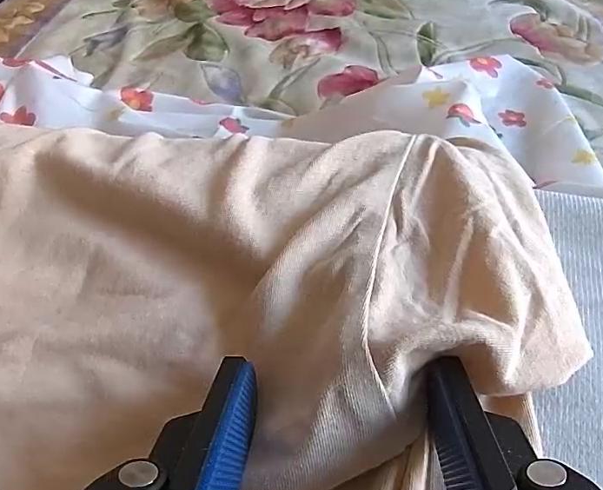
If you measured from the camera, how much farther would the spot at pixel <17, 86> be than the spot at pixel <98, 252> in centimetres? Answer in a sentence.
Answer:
Depth difference is 42.4 centimeters.
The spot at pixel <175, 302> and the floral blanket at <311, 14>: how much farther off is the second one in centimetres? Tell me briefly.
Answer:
66.2 centimeters farther.
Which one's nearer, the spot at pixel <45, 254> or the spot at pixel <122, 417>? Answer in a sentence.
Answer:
That would be the spot at pixel <122, 417>.
